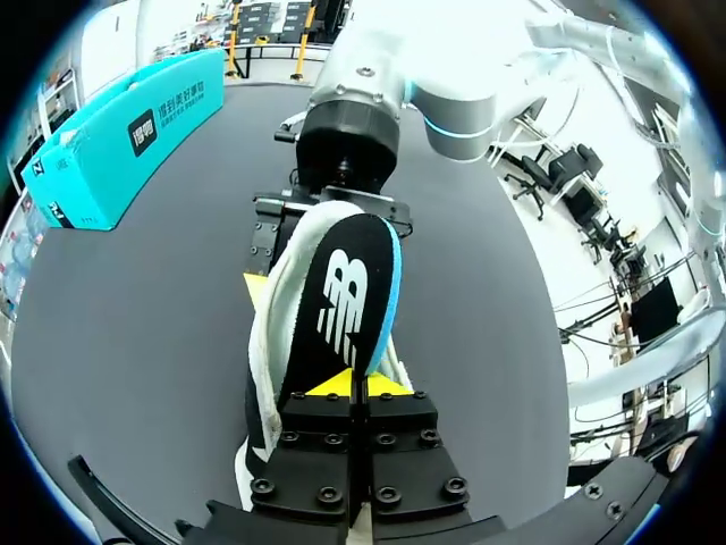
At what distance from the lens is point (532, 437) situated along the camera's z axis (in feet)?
0.64

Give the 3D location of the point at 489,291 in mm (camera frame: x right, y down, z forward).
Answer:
(173, 17, 289)

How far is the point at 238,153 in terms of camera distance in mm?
302

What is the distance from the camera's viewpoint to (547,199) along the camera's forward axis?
269.1 centimetres

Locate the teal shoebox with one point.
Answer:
[115,141]

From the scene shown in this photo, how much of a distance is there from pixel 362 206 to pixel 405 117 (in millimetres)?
519

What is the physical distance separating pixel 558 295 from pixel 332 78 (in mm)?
2392

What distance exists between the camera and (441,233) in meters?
0.32

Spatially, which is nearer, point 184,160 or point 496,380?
point 496,380

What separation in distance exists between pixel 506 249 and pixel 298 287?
35.6 cm

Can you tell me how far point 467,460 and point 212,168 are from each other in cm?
48.6

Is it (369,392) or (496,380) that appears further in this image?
(496,380)

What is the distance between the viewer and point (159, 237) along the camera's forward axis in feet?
0.67

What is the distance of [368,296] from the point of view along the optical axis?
10.1 centimetres

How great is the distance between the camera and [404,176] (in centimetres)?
36.3

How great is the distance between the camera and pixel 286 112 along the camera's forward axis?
1.305 ft

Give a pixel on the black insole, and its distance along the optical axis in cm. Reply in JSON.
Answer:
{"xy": [342, 300], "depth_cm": 10.8}

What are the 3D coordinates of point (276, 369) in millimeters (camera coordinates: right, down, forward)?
(-49, 53, 126)

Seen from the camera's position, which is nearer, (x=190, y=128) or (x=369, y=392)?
(x=369, y=392)
